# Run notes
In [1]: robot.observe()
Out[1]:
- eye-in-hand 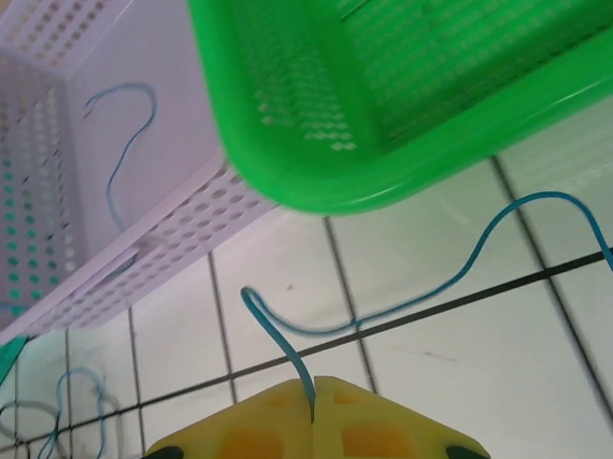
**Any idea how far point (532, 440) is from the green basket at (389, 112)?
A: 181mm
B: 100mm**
A

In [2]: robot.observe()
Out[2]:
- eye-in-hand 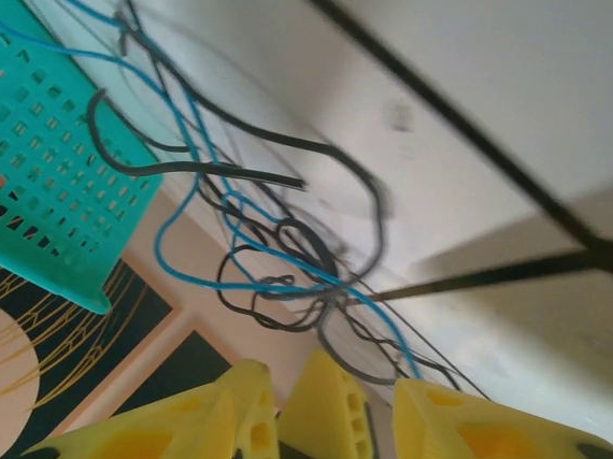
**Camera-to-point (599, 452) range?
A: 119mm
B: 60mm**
B

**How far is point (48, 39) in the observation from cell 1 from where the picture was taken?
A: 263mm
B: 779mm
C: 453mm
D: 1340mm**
C

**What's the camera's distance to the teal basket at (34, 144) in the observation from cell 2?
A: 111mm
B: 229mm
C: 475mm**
B

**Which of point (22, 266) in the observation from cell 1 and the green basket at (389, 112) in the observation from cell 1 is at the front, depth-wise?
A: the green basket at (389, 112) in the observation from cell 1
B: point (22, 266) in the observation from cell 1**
A

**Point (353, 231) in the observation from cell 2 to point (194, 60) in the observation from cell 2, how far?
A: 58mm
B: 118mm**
A

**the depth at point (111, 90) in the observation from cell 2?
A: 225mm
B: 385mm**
A

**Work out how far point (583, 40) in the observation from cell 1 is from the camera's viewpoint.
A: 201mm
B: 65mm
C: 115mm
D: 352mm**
A

